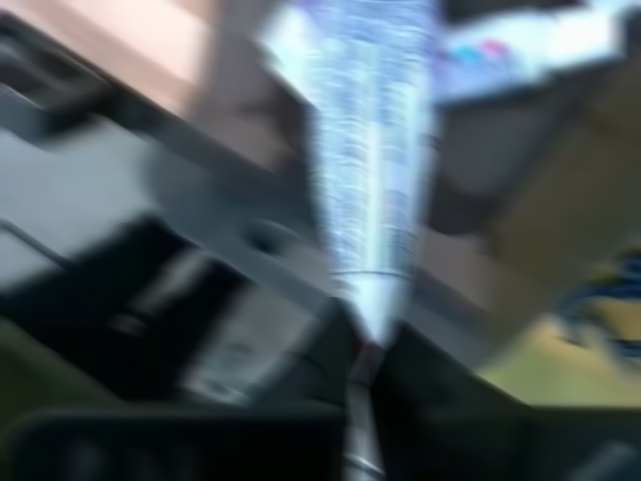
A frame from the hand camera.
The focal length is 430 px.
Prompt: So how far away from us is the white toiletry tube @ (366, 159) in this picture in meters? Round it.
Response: That's 0.09 m.

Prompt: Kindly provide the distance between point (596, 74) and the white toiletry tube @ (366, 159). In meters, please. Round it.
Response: About 0.13 m.

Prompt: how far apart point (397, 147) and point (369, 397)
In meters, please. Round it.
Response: About 0.05 m apart.

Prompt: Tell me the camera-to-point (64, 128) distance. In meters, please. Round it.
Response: The camera is 0.22 m from point (64, 128).

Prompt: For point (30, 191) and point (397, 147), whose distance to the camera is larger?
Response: Point (30, 191) is the more distant one.

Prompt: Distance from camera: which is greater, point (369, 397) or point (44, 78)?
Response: Point (44, 78), I'd say.

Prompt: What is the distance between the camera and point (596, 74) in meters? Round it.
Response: About 0.16 m.

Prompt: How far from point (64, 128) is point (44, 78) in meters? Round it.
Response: They're about 0.03 m apart.

